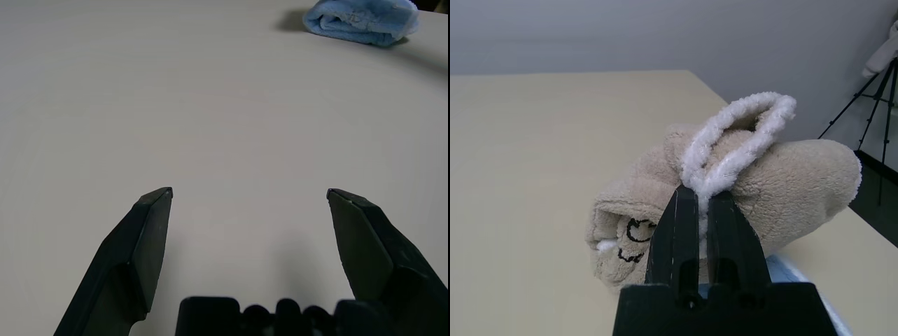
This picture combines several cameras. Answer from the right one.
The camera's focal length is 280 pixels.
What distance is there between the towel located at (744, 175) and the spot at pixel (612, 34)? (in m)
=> Looks like 1.122 m.
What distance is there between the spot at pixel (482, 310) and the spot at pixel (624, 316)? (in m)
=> Looks like 0.265 m.
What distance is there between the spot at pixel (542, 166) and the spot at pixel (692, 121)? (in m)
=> Looks like 0.335 m.
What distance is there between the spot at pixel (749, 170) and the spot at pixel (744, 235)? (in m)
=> Looks like 0.044 m.
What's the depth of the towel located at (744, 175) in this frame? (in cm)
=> Its depth is about 12.6 cm.
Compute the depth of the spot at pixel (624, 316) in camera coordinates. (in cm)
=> That's 6.2 cm.
